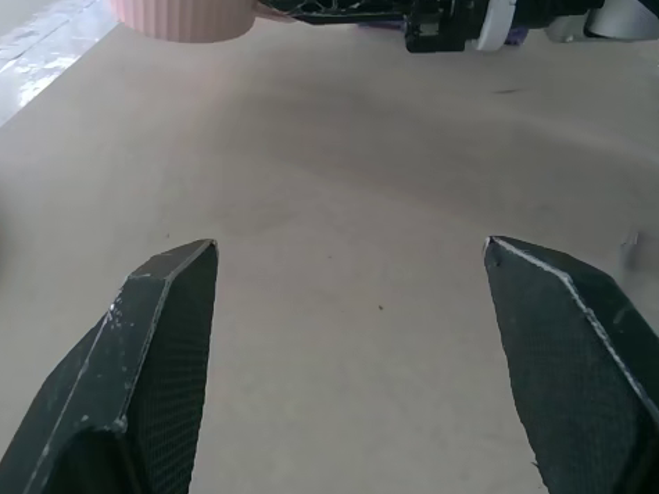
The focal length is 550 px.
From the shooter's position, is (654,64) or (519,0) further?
(654,64)

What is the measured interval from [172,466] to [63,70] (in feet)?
0.929

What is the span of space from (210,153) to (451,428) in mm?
162

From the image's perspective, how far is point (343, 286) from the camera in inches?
8.52

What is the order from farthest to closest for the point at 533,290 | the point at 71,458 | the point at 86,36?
the point at 86,36 → the point at 533,290 → the point at 71,458

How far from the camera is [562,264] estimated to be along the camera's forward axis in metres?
0.081

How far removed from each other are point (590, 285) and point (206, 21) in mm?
212

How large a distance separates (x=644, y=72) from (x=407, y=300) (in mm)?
265

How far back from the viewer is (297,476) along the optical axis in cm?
16.7

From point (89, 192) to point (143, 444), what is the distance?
0.196 metres

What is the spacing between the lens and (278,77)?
0.307 metres

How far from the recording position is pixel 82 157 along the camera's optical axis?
0.810ft

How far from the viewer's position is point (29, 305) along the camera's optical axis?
0.188m

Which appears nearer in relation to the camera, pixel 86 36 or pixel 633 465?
pixel 633 465

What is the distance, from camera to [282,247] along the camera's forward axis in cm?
22.6

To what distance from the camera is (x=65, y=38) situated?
0.309 metres

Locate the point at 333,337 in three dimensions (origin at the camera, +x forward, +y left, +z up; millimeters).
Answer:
(201, -1, -33)

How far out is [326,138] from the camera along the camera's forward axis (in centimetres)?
27.6

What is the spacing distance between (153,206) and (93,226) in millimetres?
26

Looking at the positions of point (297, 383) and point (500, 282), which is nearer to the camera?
point (500, 282)

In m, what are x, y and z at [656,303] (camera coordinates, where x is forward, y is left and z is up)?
(0.229, -0.133, -0.023)

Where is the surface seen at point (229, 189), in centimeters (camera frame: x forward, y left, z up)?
(24.5, 4.5, 2.6)

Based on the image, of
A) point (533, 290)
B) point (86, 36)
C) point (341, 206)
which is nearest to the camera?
point (533, 290)
